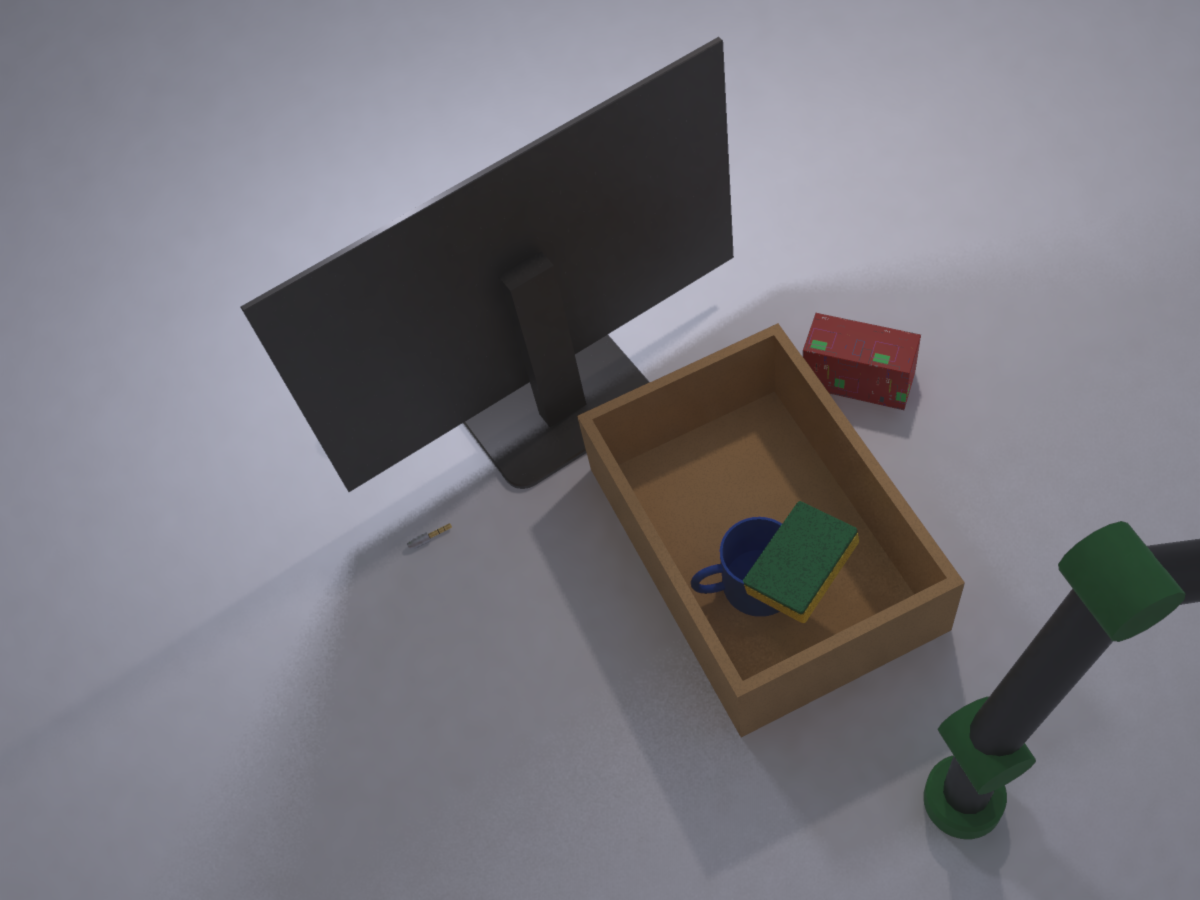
Work out which of the plug at <426, 537> and pixel <936, 575> is closer to the camera. Answer in a sentence.

That would be pixel <936, 575>.

Compute the depth of the monitor at <512, 286> in camera coordinates. Tell me briefly.

Maybe 1.3 m.

Which lies at a shorter distance from the camera: pixel <930, 772> or the box at <862, 360>? Answer in a sentence.

Pixel <930, 772> is closer to the camera.

Length of the straight line joining the monitor at <512, 286> and the box at <862, 360>? Tell me briefly.

Straight line: 0.4 m.

Estimate the camera's range to pixel <555, 239>. Tell me briefly.

Roughly 1.4 m from the viewpoint.

Is the sponge at <801, 561> out past 1 m from the camera? (Y/N)

Y

